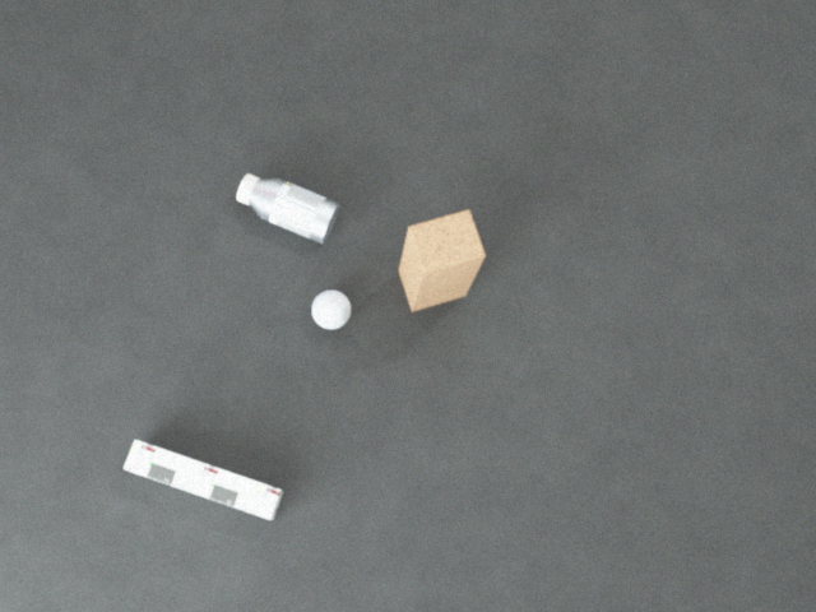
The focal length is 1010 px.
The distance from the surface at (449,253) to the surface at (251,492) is 302 millimeters.
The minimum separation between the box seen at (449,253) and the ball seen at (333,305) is 63 millimeters.
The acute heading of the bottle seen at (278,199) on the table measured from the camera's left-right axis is 22 degrees.
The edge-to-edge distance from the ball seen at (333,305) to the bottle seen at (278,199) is 52 millimeters.
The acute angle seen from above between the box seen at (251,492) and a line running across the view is 18 degrees.
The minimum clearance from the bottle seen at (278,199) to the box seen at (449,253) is 84 millimeters.
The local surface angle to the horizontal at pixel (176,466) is 0 degrees.
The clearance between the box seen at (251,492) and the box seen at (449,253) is 230 millimeters.
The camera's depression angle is 76 degrees.
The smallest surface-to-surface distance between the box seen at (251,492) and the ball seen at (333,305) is 170 millimeters.
